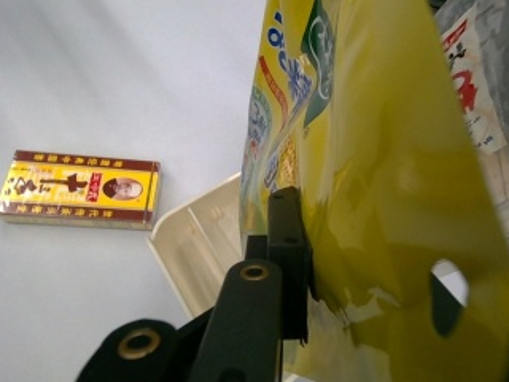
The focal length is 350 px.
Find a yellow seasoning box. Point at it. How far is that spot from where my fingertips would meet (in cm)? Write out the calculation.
Where the fingertips would meet: pixel (306, 211), depth ≈ 11.2 cm
Yellow seasoning box: pixel (62, 188), depth ≈ 29.1 cm
Ahead = object depth - fingertip depth = 29.1 - 11.2 = 17.9 cm
Right of the fingertips ≈ -19.2 cm
Down from the fingertips ≈ -0.8 cm
Total distance = sqrt(ahead^2 + right^2 + down^2) = sqrt(17.9^2 + (-19.2)^2 + (-0.8)^2) = 26.3 cm
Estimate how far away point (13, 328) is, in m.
0.264
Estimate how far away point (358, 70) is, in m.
0.064
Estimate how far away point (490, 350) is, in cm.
5.1
